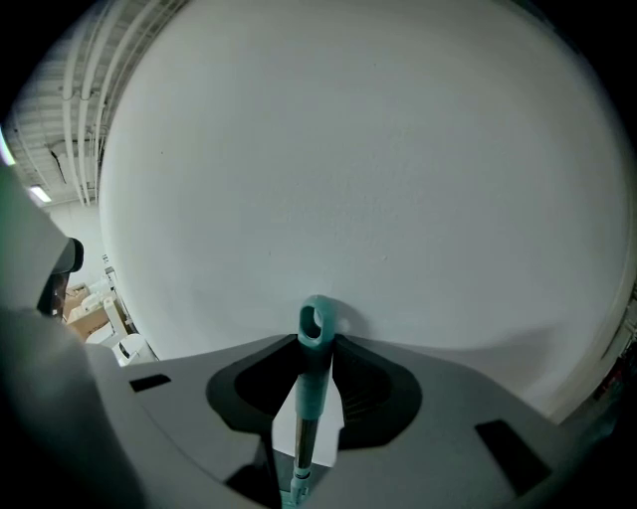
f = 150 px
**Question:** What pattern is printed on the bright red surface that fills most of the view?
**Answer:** The surface filling most of the view is white, not red, and it has no printed pattern.

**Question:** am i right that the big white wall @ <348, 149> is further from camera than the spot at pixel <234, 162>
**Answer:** no

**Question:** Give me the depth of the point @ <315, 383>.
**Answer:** Along the camera's viewing axis, the point @ <315, 383> is 99 mm out.

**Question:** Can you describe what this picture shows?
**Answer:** A wide-angle view from a gripper shows a teal tool held between black fingers in front of a large plain white surface, with pipes, ceiling lights and some boxes visible at the left.

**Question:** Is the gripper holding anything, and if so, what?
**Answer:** It is holding a teal tool or handle with a hole near its end.

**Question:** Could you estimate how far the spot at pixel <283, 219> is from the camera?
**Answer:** The spot at pixel <283, 219> has a depth from the camera of 84 mm.

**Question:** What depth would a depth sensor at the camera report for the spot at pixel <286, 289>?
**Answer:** In this image, the depth of the spot at pixel <286, 289> is roughly 95 mm.

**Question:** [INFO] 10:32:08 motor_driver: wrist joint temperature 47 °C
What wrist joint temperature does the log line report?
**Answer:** The log line reports a wrist joint temperature of 47 °C.

